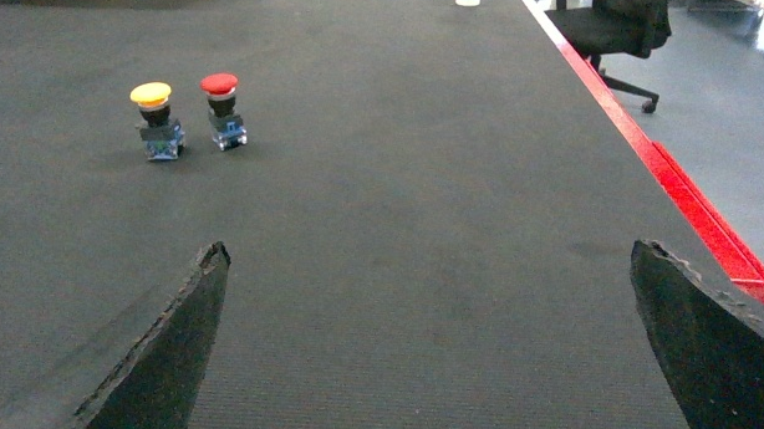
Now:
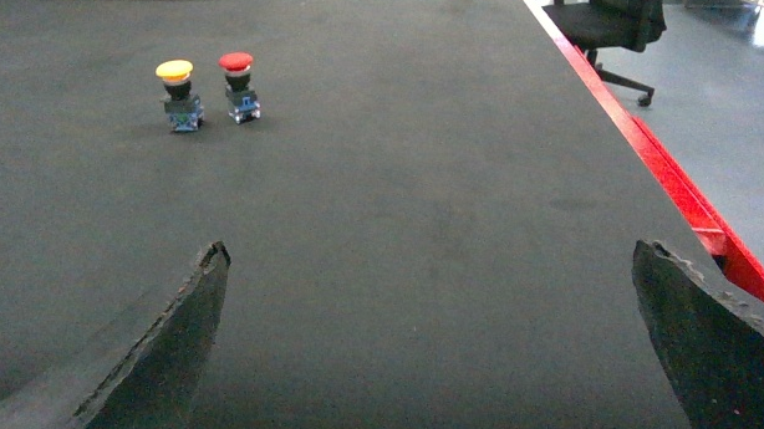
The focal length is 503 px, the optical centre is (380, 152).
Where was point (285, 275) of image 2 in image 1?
[268, 341]
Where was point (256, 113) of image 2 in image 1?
[243, 139]
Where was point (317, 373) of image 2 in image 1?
out of view
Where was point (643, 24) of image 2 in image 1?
[649, 30]
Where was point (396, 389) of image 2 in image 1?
out of view
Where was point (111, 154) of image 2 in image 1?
[80, 188]
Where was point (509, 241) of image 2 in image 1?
[524, 296]
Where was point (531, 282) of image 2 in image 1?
[552, 350]
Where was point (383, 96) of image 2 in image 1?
[382, 117]
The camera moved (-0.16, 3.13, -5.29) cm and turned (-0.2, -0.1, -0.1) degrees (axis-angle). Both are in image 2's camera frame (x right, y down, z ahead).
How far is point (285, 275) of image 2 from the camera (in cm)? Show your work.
Same point in image 1: (268, 341)
Lens distortion: small
Without the rotation = (268, 341) rotated by (0.2, 0.1, 0.1) degrees = (269, 339)
Shift in y = 339 - 275 = 64 px
Pixels from centre = 339 - 152 = 187 px
Depth = (focal length * move down - pixels from centre * move ahead) / shift = (503 * 3.13 - 187 * (-5.29)) / 64 = (1574.39 - (-989.23)) / 64 = 2563.62 / 64 = 40.1 cm
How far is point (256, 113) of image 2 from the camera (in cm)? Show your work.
Same point in image 1: (243, 139)
Lens distortion: small
Without the rotation = (243, 139) rotated by (0.2, 0.1, 0.1) degrees = (244, 137)
Shift in y = 137 - 113 = 24 px
Pixels from centre = 137 - 152 = -15 px
Depth = (focal length * move down - pixels from centre * move ahead) / shift = (503 * 3.13 - (-15) * (-5.29)) / 24 = (1574.39 - 79.35) / 24 = 1495.04 / 24 = 62.3 cm
